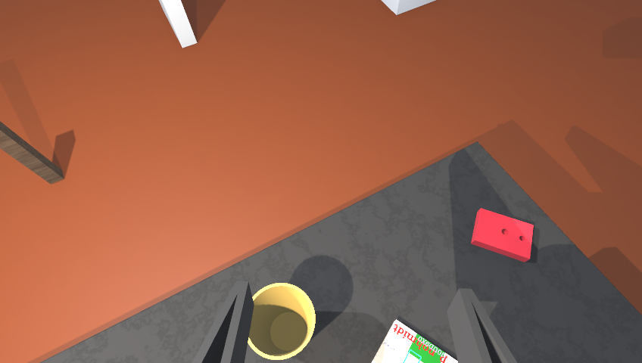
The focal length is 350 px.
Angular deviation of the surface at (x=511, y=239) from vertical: 89 deg
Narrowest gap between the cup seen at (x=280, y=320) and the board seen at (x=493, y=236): 231 mm
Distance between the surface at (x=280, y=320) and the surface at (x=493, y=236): 287 mm
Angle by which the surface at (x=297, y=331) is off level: 0 deg
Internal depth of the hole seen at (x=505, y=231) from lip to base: 5 mm
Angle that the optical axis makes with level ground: 60 deg
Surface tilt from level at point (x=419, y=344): 0 deg
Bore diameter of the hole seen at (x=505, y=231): 9 mm
